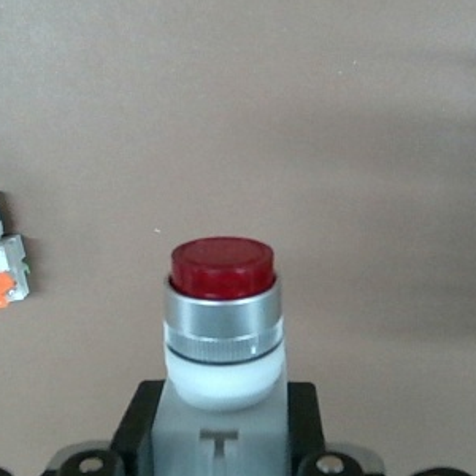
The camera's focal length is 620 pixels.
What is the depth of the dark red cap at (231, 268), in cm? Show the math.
Actual span ≈ 2.2 cm
Edge pixels: (172, 268), (272, 268)
Span in pixels = 272 − 172 = 100 px
Depth = focal length × actual span ÷ span in pixels = 620 × 2.2 ÷ 100 = 13.6 cm
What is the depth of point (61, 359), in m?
0.376
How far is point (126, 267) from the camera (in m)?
0.367
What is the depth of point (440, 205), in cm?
37.1
